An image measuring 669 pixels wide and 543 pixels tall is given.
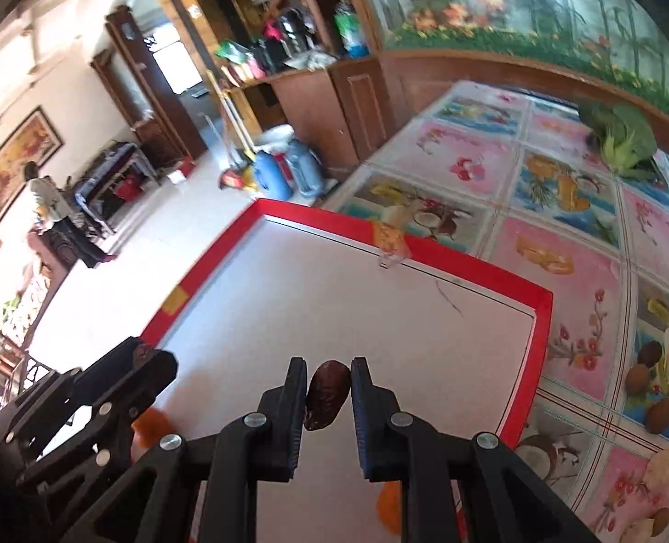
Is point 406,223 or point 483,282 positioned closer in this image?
point 483,282

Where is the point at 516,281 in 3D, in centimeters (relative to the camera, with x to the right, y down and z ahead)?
(11.2, 0.4, 14.9)

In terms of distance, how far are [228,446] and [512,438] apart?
0.126 metres

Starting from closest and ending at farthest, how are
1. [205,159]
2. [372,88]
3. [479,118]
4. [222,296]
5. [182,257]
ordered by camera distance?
[222,296]
[479,118]
[372,88]
[182,257]
[205,159]

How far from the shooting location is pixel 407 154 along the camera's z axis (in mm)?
300

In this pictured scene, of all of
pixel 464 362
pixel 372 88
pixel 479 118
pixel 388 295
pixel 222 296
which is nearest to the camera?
pixel 464 362

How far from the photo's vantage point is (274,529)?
0.355ft

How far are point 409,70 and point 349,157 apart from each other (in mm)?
592

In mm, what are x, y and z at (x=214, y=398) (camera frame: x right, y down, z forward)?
(-84, 88, 170)

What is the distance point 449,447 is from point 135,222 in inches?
127.09

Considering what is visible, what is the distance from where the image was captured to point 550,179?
23.0 cm

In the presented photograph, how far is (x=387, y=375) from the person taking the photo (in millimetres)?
157

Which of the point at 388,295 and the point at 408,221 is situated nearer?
the point at 388,295

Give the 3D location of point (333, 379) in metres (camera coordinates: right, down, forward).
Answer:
(0.000, 0.043, 0.108)

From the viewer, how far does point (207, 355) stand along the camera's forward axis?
0.194 m

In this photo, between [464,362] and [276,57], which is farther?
[276,57]

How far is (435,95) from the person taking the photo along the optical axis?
3.375 feet

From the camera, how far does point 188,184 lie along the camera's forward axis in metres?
2.483

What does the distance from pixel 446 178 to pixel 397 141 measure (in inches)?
3.59

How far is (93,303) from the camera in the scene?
1.800m

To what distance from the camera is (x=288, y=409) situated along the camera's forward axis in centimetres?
8.0

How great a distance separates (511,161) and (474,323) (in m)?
0.221

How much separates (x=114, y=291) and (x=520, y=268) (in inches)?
97.20
